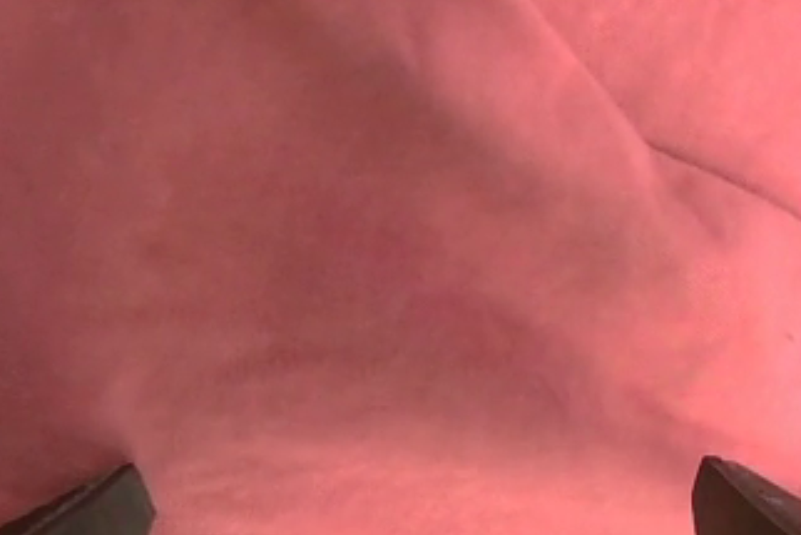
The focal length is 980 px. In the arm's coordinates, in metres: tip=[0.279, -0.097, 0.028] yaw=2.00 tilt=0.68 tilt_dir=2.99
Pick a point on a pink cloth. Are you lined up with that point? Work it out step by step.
Pink cloth: at (414, 160)
Going straight down, the gripper lands at: (365, 443)
Offset right in the image ≈ 0.011 m
Offset up in the image ≈ 0.046 m
Image right, in the arm's axes = (cos(yaw), sin(yaw)) = (cos(2.00), sin(2.00)) = (-0.416, 0.909)
Image up, in the arm's axes = (-sin(yaw), cos(yaw)) = (-0.909, -0.416)
Move = offset right * image right + offset up * image up = 0.011 * (-0.416, 0.909) + 0.046 * (-0.909, -0.416) = (-0.046, -0.009) m
Goal = tip + move = (0.279, -0.097) + (-0.046, -0.009) = (0.233, -0.106) m
Length of the move = sqrt((-0.046)^2 + (-0.009)^2) = 0.047 m
Lined up (within 0.02 m)? 0.047 >= 0.02, so no
